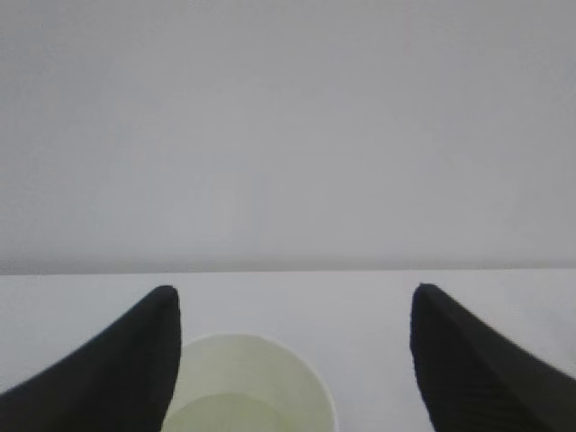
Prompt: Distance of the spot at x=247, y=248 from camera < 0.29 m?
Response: no

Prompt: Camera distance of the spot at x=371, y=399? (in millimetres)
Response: 351 mm from the camera.

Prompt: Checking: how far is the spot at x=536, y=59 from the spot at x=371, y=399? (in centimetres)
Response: Estimated: 36 cm.

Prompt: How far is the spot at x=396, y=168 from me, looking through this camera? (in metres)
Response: About 0.47 m.

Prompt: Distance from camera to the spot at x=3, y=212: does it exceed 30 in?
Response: no

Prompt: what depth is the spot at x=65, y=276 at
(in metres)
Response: That's 0.41 m.

